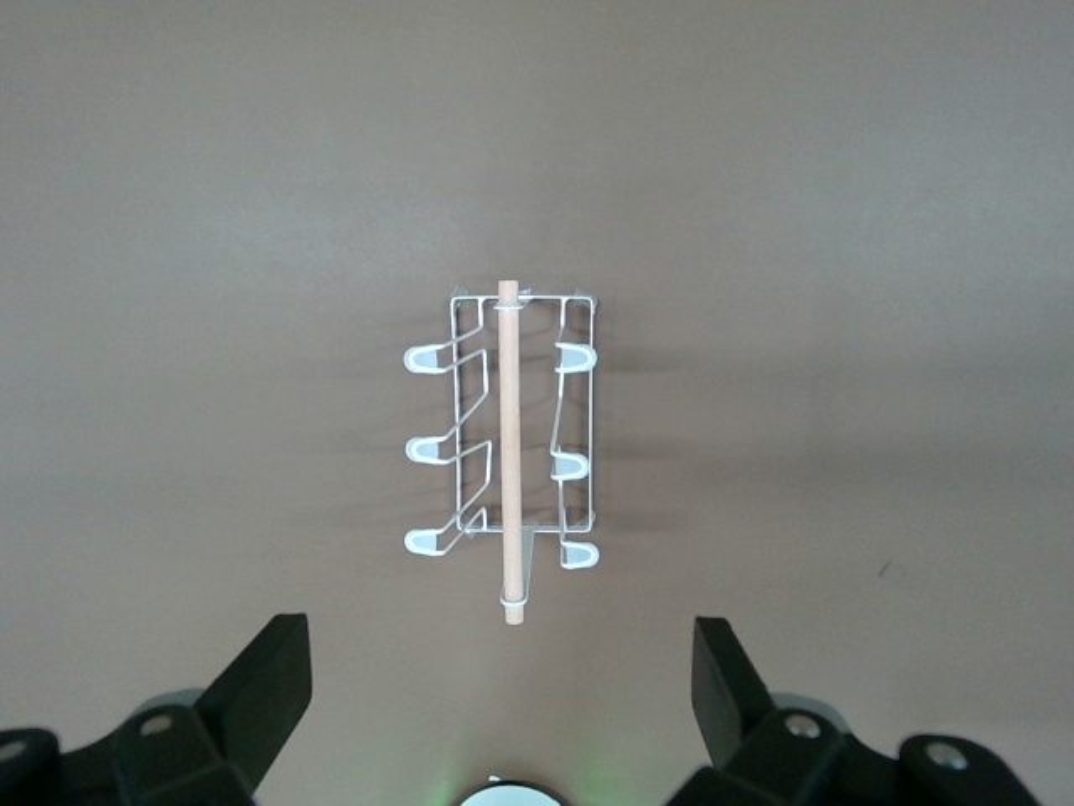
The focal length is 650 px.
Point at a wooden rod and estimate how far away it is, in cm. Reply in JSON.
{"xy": [509, 286], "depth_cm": 43.4}
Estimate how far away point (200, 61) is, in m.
0.580
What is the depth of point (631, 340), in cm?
61.4
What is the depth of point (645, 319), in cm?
61.0
